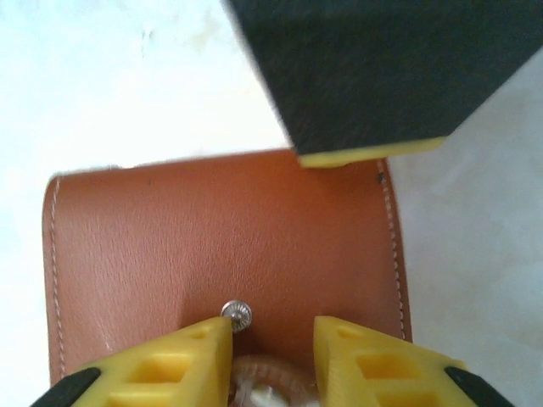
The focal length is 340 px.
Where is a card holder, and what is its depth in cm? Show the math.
Pixel: (221, 237)
Endpoints: (45, 274), (402, 254)
Size in pixels = √((402 - 45)² + (274 - 254)²) = 358 px
Actual size ≈ 10.9 cm
Distance = focal length · actual size / size in pixels = 340 · 10.9 / 358 = 10.4 cm
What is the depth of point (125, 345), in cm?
9.9
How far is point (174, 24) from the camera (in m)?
0.121
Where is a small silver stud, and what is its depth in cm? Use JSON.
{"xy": [237, 315], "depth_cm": 9.8}
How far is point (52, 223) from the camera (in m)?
0.101
